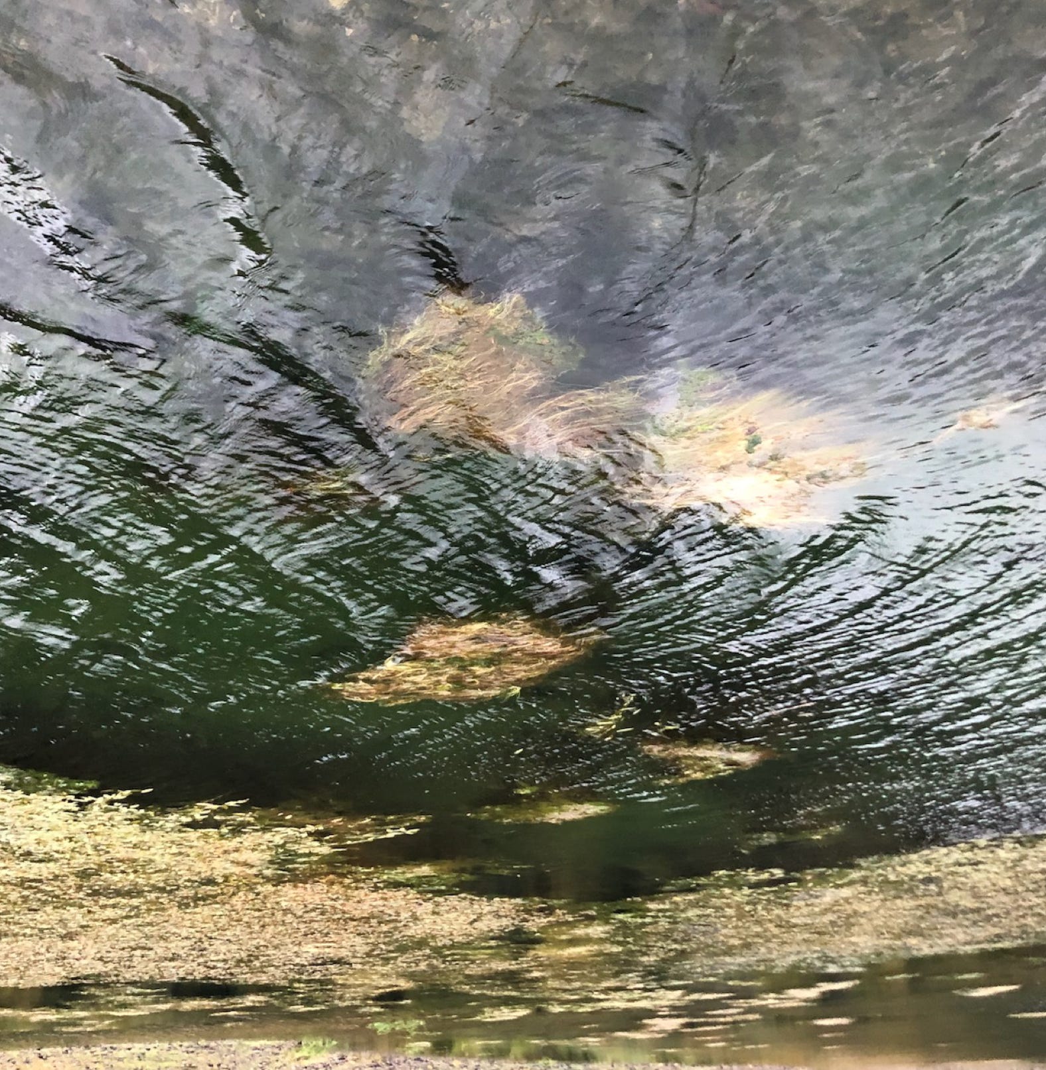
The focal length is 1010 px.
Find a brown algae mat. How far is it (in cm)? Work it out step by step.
Pixel: (608, 423)
Edge pixels: (372, 354), (855, 478)
Size in pixels = √((855 − 372)² + (478 − 354)²) = 499 px
Real size ≈ 150.0 cm
Distance = focal length × real size / size in pixels = 1010 × 150.0 / 499 = 303.6 cm
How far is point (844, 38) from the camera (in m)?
2.528
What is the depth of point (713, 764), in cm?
421.5
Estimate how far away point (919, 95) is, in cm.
257.2
